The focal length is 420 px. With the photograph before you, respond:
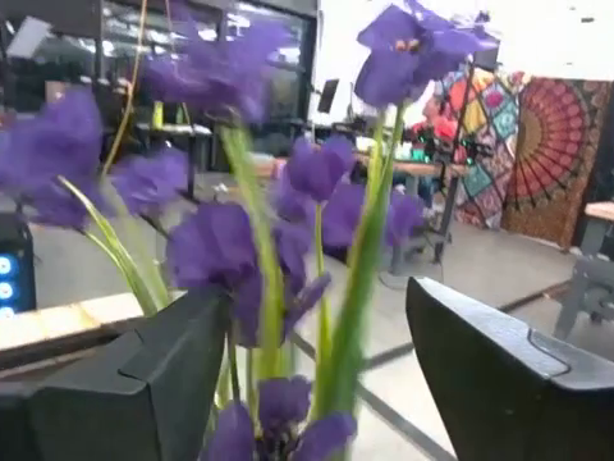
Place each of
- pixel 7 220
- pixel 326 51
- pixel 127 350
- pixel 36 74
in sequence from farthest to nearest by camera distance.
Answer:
1. pixel 326 51
2. pixel 36 74
3. pixel 7 220
4. pixel 127 350

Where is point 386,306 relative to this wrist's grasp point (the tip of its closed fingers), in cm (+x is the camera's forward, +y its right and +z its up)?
(260.4, 50.6, -47.2)

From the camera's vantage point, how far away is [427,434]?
1.67 m

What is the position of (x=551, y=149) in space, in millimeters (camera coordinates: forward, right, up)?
(4494, 2596, 863)

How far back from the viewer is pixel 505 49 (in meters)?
4.78

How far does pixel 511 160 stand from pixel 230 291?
526.1cm

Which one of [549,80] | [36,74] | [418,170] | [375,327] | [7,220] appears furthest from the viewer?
[549,80]

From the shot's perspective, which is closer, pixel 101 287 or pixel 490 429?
pixel 490 429

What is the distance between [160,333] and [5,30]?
4760mm

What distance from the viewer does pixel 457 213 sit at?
17.158 feet

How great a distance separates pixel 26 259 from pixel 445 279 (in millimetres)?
2779

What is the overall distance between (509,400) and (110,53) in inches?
192.30

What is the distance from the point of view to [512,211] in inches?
190.07

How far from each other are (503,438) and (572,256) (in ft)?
16.54

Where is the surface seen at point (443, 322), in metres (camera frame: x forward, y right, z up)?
(0.088, 0.028, -0.019)

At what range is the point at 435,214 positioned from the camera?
3593 millimetres

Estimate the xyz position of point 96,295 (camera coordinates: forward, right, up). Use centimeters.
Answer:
(234.2, -121.5, -37.3)

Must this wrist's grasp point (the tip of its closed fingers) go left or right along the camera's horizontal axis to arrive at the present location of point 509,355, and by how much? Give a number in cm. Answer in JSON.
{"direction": "right", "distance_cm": 2.7}

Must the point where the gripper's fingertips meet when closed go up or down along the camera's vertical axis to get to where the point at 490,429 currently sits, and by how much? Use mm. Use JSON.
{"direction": "down", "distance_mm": 18}

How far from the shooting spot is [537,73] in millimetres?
4577

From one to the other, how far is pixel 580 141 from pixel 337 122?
248.7 centimetres

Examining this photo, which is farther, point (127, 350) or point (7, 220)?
point (7, 220)

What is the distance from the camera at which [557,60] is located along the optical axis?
4481mm

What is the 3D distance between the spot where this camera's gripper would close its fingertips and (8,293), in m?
2.05

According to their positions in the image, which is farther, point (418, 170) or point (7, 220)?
point (418, 170)

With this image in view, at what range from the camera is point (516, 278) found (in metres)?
3.50

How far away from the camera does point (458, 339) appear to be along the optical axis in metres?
0.08
